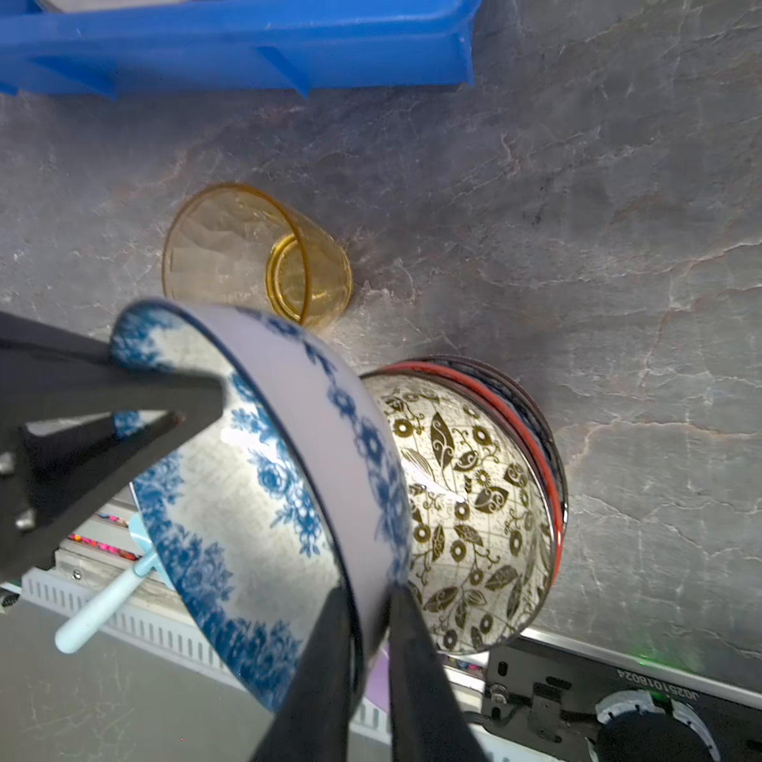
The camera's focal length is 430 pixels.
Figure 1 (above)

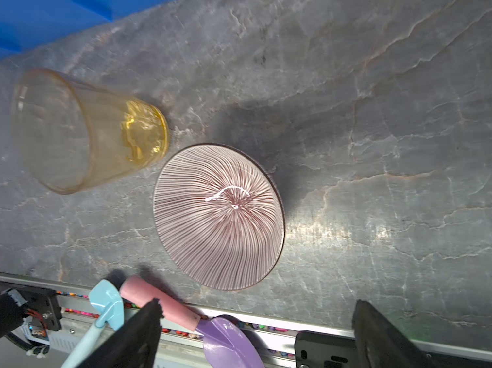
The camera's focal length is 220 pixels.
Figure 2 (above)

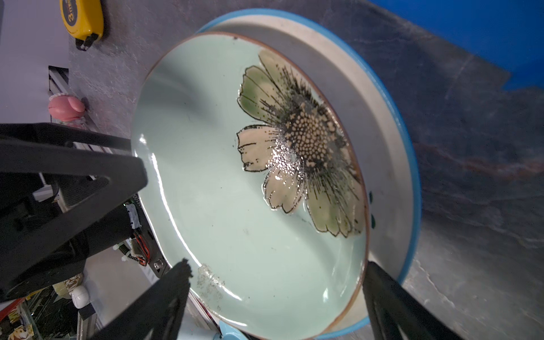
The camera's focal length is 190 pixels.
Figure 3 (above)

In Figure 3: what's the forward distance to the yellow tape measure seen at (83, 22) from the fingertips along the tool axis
8 in.
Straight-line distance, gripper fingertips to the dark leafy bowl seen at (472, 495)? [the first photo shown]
4 in.
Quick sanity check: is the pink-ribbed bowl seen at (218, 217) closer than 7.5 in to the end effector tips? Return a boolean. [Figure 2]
True
